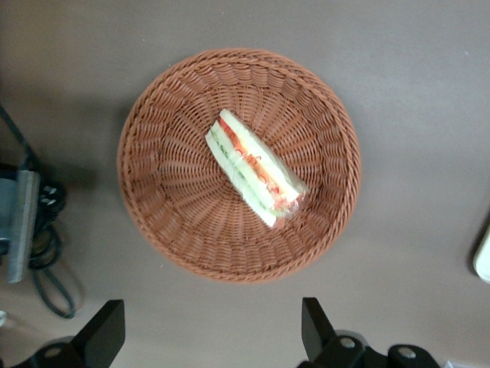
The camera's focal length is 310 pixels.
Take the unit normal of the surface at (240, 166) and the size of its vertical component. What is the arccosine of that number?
43 deg.
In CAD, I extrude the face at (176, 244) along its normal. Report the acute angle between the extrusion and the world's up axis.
61 deg.
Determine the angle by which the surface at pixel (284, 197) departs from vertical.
58 deg.
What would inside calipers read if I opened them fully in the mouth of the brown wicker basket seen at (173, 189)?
27.5 cm.
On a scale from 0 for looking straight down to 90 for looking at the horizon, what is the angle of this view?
17 deg.
